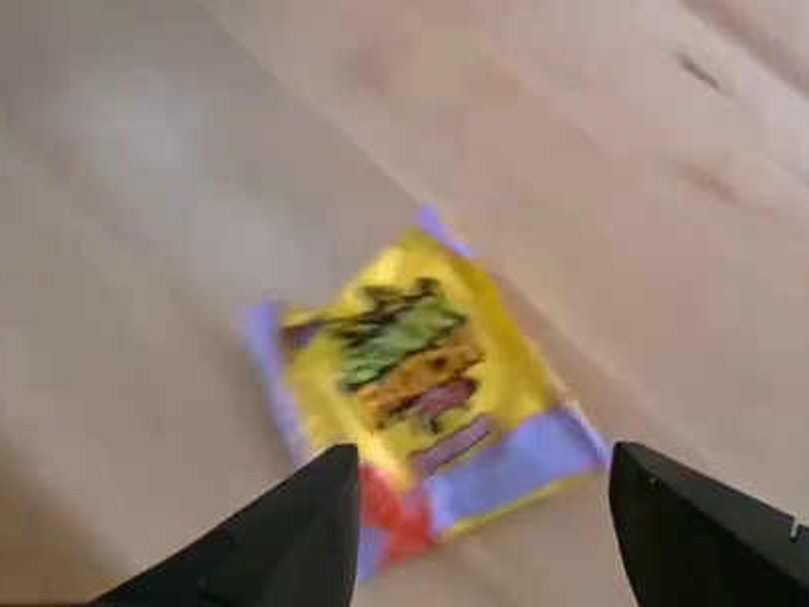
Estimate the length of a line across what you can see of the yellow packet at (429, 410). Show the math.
True size ≈ 7.6 cm
Endpoints: (358, 272), (488, 522)
Size in pixels = sqrt((488 - 358)^2 + (522 - 272)^2) = 282 px
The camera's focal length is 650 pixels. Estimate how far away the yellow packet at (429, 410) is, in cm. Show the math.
Distance = focal length * true size / size in pixels = 650 * 7.6 / 282 = 17.5 cm
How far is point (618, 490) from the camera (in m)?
0.10
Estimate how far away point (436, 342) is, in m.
0.17
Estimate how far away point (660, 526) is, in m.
0.09
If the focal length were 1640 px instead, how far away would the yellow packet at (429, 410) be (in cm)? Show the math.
Distance = focal length * true size / size in pixels = 1640 * 7.6 / 282 = 44.2 cm
